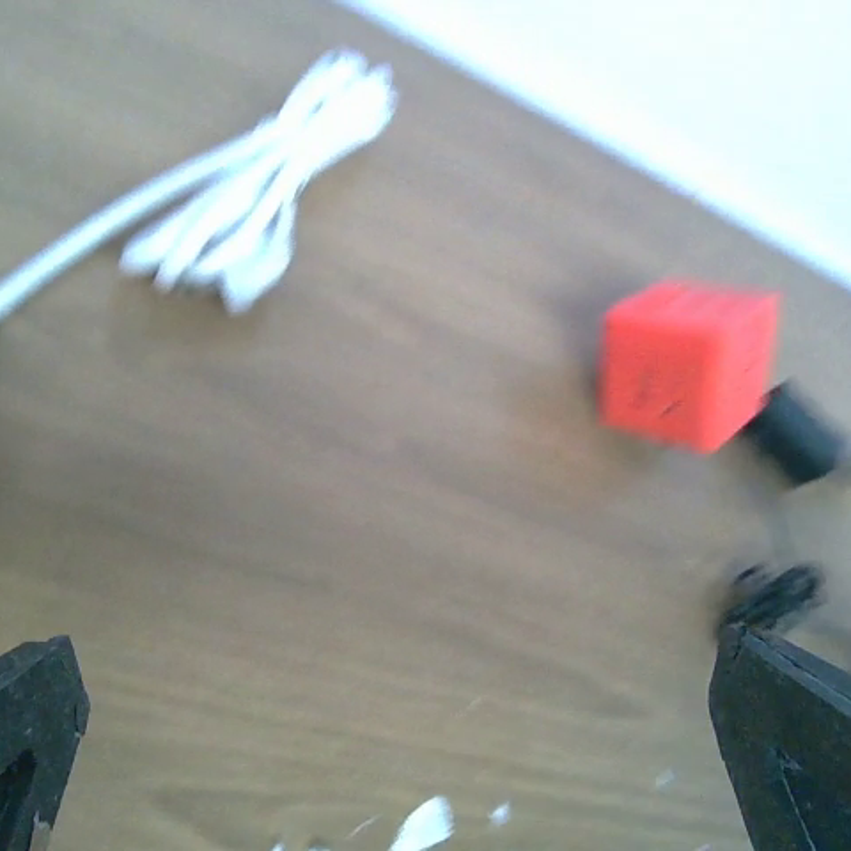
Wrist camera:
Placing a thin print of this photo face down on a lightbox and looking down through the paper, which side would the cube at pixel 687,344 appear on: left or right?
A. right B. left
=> B
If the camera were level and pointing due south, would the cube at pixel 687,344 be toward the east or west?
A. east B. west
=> B
